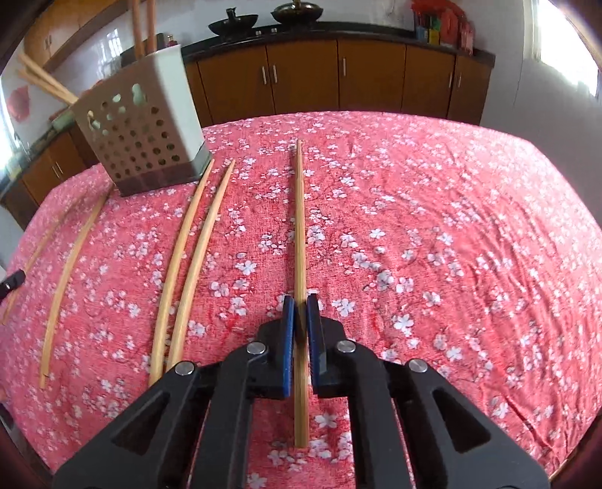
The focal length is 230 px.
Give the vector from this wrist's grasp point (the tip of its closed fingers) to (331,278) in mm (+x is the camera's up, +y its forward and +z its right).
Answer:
(16, 10, 18)

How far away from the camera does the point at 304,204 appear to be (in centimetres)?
18.2

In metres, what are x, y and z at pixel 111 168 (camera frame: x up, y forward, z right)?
(0.088, 0.191, -0.217)

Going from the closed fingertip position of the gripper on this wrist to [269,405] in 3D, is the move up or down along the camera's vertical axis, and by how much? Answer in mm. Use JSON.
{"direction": "down", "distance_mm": 44}

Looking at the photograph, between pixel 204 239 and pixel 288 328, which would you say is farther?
pixel 204 239

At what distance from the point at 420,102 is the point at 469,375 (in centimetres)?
157.0

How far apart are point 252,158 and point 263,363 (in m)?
0.211

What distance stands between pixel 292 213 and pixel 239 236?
0.044 m

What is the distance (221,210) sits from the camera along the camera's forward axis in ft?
0.606

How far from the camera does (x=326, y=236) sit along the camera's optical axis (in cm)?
15.9

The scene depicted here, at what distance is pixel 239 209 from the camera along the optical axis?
18.3 centimetres

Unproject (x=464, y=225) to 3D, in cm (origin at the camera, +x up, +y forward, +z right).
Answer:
(1.6, 15.6, 13.5)

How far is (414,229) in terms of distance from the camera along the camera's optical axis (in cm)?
15.7

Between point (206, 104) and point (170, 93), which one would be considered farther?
point (206, 104)

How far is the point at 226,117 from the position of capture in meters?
1.150

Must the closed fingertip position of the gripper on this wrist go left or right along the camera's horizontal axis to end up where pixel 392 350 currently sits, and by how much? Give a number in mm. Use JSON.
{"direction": "right", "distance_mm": 48}

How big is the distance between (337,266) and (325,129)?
0.201 m

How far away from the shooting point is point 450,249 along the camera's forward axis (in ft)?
0.469

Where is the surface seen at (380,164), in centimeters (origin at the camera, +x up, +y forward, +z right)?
(7.9, 21.2, 8.0)

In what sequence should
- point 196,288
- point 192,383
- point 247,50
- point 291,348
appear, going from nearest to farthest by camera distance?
point 192,383 → point 291,348 → point 196,288 → point 247,50

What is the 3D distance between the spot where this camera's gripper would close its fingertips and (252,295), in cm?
3.1

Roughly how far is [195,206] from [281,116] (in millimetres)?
201

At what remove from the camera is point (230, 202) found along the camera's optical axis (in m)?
0.190

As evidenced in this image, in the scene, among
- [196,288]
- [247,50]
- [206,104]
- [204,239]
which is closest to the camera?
[196,288]

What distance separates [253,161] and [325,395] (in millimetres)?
220

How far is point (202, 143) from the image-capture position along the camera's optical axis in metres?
0.225
